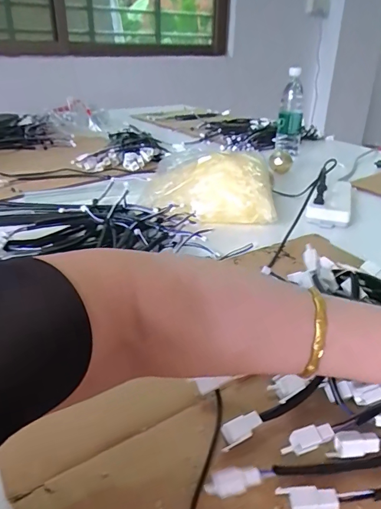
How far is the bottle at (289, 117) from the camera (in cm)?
110.6
